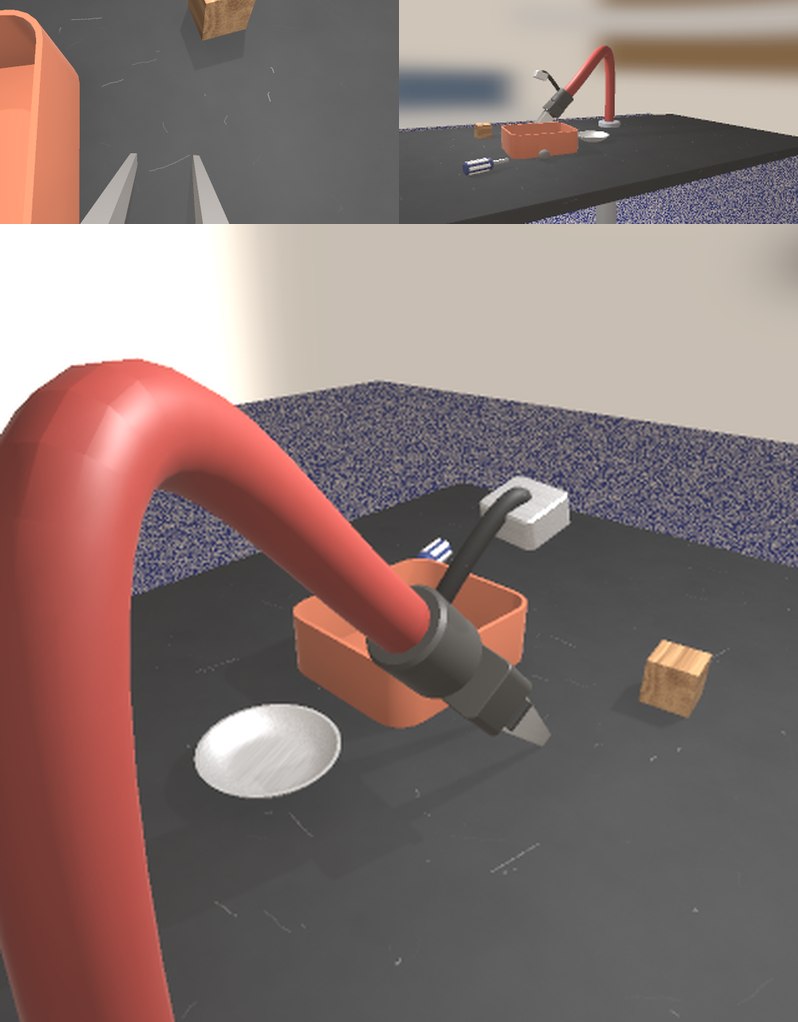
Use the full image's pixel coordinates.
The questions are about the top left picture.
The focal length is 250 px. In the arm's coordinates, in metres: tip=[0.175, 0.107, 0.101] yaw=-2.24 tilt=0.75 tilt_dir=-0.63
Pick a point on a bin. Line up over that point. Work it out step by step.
Bin: pixel (0, 131)
Where the gripper would land if lowered vertically: (165, 161)
Error right in the picture ≈ -0.136 m
Error up in the picture ≈ 0.021 m
Picture right, in the arm's axes = (cos(yaw), sin(yaw)) = (cos(-2.24), sin(-2.24)) = (-0.620, -0.784)
Picture up, in the arm's axes = (-sin(yaw), cos(yaw)) = (0.784, -0.620)
Move = error right × picture right + error up × picture up = -0.136 × (-0.620, -0.784) + 0.021 × (0.784, -0.620) = (0.101, 0.094) m
New position = tip + move = (0.175, 0.107) + (0.101, 0.094) = (0.276, 0.201) m
Length of the move = √(0.101² + 0.094²) = 0.138 m
Already lined up (within 0.02 m)? 0.138 ≥ 0.02, so no
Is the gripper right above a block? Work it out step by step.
Block: pixel (220, 13)
Where the gripper would land if lowered vertically: (165, 161)
Error right in the picture ≈ 0.043 m
Error up in the picture ≈ 0.118 m
Picture right, in the arm's axes = (cos(yaw), sin(yaw)) = (cos(-2.24), sin(-2.24)) = (-0.620, -0.784)
Picture up, in the arm's axes = (-sin(yaw), cos(yaw)) = (0.784, -0.620)
Move = error right × picture right + error up × picture up = 0.043 × (-0.620, -0.784) + 0.118 × (0.784, -0.620) = (0.066, -0.107) m
New position = tip + move = (0.175, 0.107) + (0.066, -0.107) = (0.241, 0.000) m
Length of the move = √(0.066² + (-0.107)²) = 0.126 m
Lined up (within 0.02 m)? 0.126 ≥ 0.02, so no
